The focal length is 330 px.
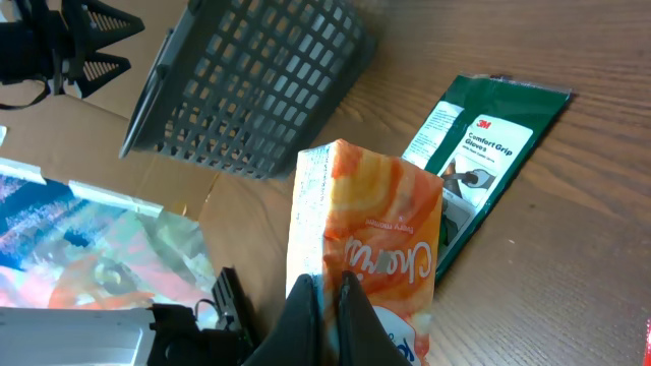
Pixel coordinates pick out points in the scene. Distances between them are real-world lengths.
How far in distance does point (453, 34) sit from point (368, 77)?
0.15 meters

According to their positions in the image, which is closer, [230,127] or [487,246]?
[487,246]

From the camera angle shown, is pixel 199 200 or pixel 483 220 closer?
pixel 483 220

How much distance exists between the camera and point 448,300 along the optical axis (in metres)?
0.32

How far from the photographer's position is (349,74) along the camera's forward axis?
562mm

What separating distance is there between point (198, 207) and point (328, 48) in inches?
27.06

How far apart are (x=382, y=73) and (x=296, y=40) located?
14.5 centimetres

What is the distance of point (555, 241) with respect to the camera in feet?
0.87

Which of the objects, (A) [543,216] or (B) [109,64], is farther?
(B) [109,64]

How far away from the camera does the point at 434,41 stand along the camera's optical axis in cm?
45.8

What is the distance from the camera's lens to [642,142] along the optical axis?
244 millimetres

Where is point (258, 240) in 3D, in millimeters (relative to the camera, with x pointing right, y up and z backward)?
(-126, -117, -656)

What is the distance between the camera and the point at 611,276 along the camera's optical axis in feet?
0.76

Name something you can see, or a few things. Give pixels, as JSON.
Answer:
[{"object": "packet", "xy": [376, 244]}]

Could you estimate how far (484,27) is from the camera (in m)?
0.40

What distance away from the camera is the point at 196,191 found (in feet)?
3.22

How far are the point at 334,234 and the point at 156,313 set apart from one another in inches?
18.13

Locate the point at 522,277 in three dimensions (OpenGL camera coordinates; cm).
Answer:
(16.8, -8.0, -27.5)
